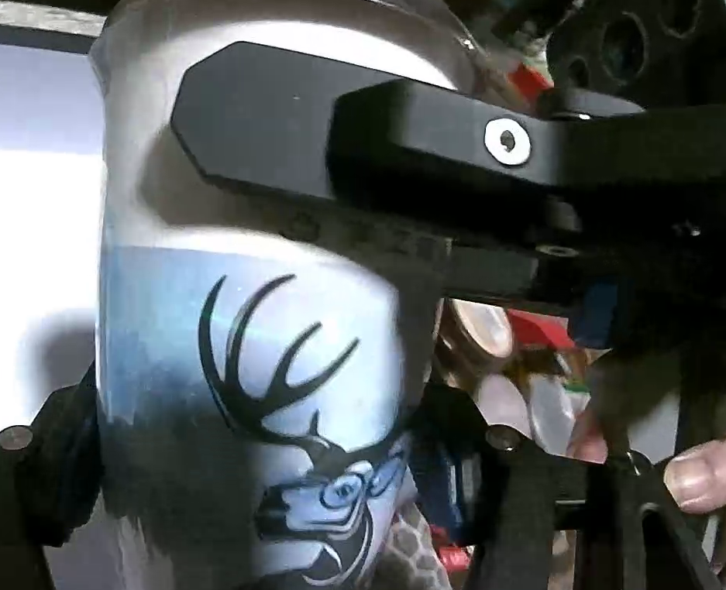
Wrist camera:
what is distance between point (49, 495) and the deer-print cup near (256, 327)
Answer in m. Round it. 0.05 metres.
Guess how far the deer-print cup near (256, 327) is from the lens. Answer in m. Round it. 0.07 metres.
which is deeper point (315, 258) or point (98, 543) Point (98, 543).
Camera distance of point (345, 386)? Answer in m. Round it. 0.08 metres.
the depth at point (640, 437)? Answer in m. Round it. 0.10 metres.
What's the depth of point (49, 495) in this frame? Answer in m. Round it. 0.07 metres.
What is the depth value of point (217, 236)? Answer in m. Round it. 0.07 metres.
